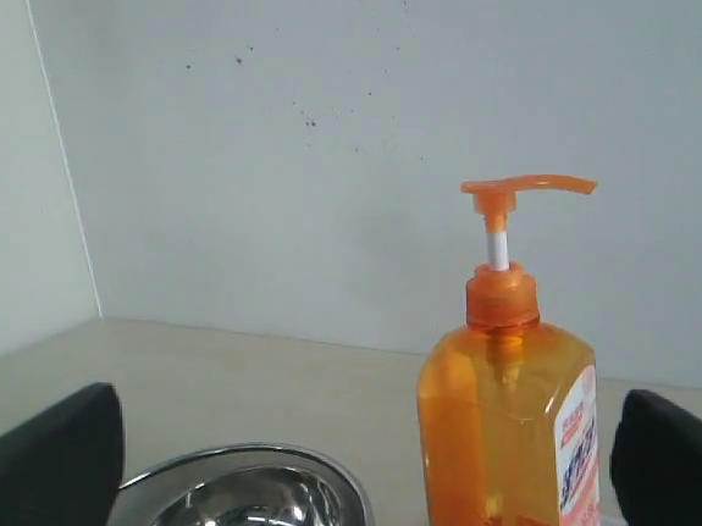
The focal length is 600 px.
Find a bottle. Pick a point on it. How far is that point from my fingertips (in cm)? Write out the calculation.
Where the fingertips would meet: pixel (376, 424), depth ≈ 12.0 cm
Bottle: pixel (503, 450), depth ≈ 28.4 cm
Forward = object depth - fingertip depth = 28.4 - 12.0 = 16.4 cm
Right of the fingertips ≈ 5.9 cm
Down from the fingertips ≈ 5.6 cm
Straight-line distance = √(forward² + right² + down²) = √(16.4² + 5.9² + 5.6²) = 18.3 cm
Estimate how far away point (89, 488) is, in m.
0.11
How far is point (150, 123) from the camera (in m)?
0.88
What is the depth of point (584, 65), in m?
0.58
